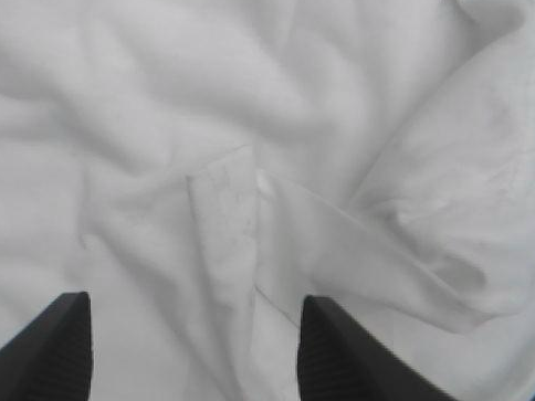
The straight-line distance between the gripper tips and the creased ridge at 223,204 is 9.7 cm.
